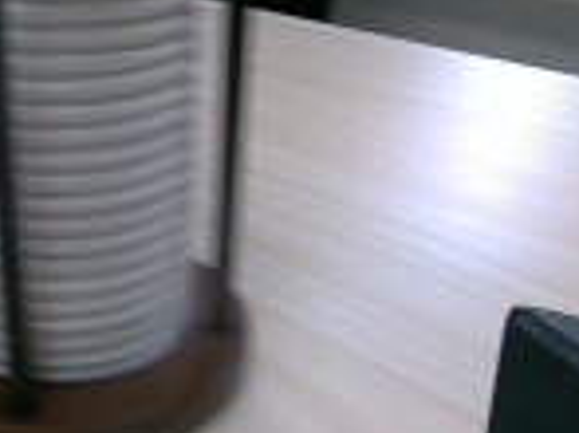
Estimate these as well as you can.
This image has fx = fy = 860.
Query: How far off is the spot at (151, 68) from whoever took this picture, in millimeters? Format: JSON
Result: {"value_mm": 190}
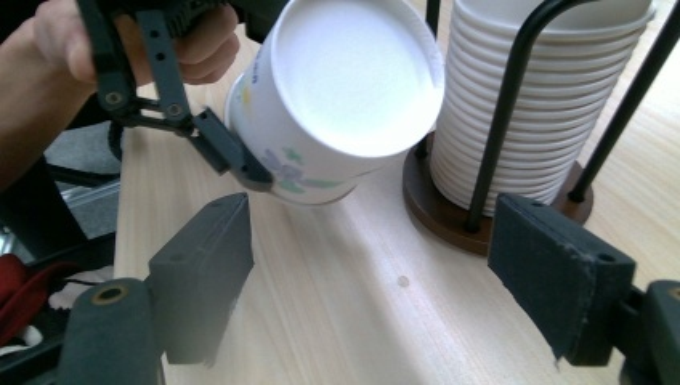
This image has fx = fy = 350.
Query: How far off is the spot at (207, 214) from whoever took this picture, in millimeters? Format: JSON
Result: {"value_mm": 83}
